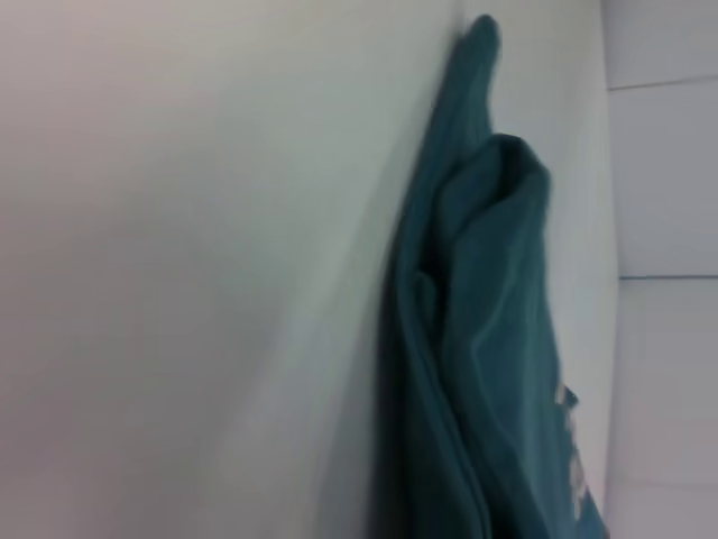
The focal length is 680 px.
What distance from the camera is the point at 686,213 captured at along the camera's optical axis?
1051mm

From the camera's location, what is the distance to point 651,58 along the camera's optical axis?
0.890m

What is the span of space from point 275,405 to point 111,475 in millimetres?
52

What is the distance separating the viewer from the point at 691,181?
3.300ft

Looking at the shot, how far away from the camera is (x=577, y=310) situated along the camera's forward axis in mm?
676

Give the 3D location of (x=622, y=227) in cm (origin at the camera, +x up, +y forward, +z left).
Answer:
(7.5, 110.3, -43.3)

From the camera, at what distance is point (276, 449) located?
0.162 meters

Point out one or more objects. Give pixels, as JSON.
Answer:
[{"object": "shirt", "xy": [494, 337]}]

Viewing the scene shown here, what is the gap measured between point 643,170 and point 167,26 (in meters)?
1.008

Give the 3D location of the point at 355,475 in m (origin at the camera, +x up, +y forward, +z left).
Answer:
(-0.059, 0.201, -0.001)

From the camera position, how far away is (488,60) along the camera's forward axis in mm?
292

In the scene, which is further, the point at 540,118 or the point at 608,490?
the point at 608,490

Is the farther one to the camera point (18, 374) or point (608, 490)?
point (608, 490)

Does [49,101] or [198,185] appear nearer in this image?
[49,101]

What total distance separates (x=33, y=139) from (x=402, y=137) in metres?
0.154

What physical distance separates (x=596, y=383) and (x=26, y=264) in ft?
2.712

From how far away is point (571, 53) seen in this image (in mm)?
632

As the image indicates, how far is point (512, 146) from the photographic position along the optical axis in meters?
0.276
